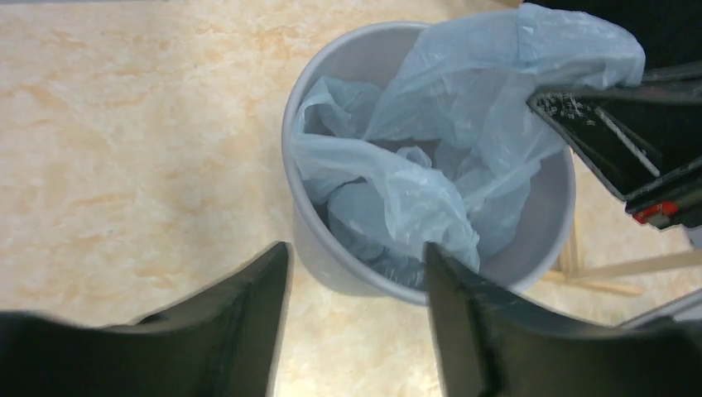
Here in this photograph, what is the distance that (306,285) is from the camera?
1.585 feet

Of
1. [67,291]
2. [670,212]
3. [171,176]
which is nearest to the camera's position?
[670,212]

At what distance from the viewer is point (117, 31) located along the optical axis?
0.538 m

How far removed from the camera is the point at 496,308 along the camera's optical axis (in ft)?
0.255

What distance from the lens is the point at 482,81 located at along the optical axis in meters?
0.240

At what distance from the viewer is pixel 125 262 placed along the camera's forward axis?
44.0 cm

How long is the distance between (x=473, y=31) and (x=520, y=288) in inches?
6.99

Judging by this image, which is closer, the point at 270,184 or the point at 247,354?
the point at 247,354

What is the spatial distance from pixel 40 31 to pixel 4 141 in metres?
0.179

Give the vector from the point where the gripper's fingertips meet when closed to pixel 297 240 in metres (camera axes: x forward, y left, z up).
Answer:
(0.332, 0.080, -0.037)

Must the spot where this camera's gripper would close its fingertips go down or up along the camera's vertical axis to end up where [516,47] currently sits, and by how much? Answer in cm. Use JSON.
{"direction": "up", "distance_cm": 10.4}

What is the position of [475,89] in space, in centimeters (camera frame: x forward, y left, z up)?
(24.9, -8.3, 7.6)

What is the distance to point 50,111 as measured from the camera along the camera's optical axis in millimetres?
477

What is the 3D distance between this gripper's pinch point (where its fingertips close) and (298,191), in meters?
0.095

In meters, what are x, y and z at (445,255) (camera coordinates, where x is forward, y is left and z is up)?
(0.119, -0.030, -0.019)

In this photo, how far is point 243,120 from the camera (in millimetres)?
539

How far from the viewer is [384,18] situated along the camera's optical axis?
67.5 cm

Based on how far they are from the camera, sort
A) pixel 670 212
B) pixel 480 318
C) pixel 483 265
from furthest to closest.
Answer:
pixel 483 265 → pixel 670 212 → pixel 480 318

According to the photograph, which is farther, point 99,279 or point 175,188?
point 175,188

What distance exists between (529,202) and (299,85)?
0.223 metres

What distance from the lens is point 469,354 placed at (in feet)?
0.278

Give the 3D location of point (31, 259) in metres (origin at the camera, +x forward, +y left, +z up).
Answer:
(0.418, 0.385, -0.072)

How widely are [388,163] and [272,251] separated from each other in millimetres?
86

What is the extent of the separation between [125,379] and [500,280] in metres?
0.273

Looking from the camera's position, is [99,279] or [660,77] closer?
[660,77]

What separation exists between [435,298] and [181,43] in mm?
598

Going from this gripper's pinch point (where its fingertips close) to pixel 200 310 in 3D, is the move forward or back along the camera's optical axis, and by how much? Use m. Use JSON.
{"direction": "back", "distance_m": 0.073}
